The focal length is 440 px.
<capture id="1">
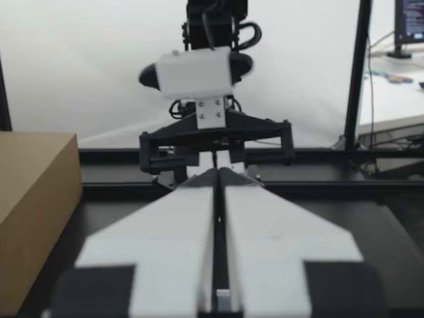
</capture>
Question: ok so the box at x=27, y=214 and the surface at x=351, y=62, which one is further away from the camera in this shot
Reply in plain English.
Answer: The more distant is the surface at x=351, y=62.

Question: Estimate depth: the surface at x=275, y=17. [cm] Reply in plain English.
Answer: Its depth is about 85.7 centimeters.

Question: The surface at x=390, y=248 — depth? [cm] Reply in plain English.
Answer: Roughly 63.0 centimeters from the viewpoint.

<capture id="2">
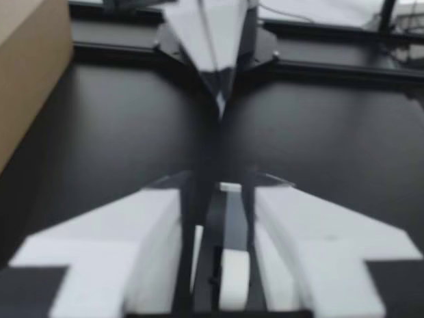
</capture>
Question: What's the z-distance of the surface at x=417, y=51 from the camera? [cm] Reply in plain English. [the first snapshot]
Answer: It's roughly 187.1 centimeters from the lens.

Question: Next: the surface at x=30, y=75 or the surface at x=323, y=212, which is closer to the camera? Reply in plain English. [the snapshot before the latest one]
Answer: That's the surface at x=323, y=212.

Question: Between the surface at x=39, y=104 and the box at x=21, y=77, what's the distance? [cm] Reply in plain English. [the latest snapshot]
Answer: Straight line: 6.9 centimeters.

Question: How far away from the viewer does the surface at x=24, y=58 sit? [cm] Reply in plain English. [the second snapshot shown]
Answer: The camera is 51.2 centimeters from the surface at x=24, y=58.

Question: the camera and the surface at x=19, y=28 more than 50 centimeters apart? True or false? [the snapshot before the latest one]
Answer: True.

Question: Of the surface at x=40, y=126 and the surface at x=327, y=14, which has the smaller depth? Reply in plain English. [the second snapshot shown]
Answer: The surface at x=40, y=126 is nearer the lens.

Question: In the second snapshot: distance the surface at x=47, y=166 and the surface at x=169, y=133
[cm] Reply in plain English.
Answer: They're about 14.9 centimeters apart.

